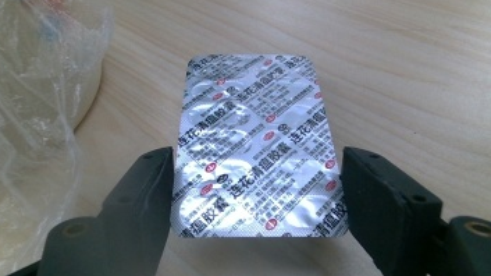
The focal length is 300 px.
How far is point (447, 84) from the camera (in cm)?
15.7
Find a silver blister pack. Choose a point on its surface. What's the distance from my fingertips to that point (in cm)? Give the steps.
Where the fingertips would meet: pixel (255, 167), depth ≈ 11.2 cm
Silver blister pack: pixel (258, 188), depth ≈ 8.5 cm
Ahead = object depth - fingertip depth = 8.5 - 11.2 = -2.7 cm
Right of the fingertips ≈ -0.1 cm
Down from the fingertips ≈ 0.4 cm
Distance = √(ahead² + right² + down²) = √((-2.7)² + (-0.1)² + 0.4²) = 2.7 cm
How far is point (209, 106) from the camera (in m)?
0.10
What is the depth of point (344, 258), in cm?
11.8
